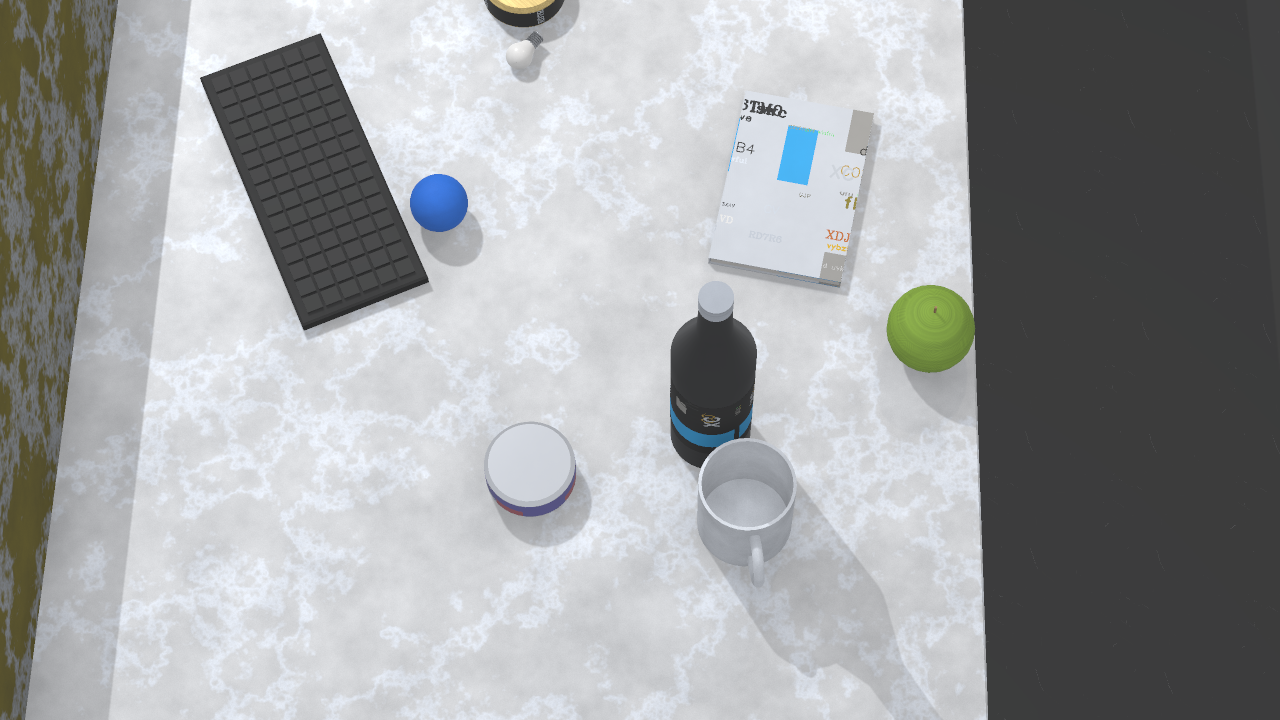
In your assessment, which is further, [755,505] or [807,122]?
[807,122]

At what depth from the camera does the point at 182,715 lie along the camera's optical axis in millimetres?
2165

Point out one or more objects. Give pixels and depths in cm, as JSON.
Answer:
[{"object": "bulb", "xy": [523, 51], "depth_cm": 240.9}, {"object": "ball", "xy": [438, 202], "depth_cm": 231.0}]

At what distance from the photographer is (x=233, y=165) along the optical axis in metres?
2.390

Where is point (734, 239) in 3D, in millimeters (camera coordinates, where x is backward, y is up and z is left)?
(-2337, 118, -92)

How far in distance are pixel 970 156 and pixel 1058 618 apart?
62.5 cm

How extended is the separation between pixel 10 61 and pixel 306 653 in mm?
590

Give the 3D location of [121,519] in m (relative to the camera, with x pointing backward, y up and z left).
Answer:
(-2.241, -0.149, 0.485)

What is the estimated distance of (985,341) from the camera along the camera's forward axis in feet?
9.790

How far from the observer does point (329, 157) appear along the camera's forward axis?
93.56 inches

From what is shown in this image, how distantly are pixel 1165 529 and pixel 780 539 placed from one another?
0.860m

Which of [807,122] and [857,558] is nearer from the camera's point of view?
[857,558]

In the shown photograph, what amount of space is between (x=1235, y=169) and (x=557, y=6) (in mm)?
1066

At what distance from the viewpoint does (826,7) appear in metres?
2.456

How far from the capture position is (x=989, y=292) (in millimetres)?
3011

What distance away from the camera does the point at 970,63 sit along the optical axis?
314.4 centimetres

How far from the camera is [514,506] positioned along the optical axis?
87.15 inches
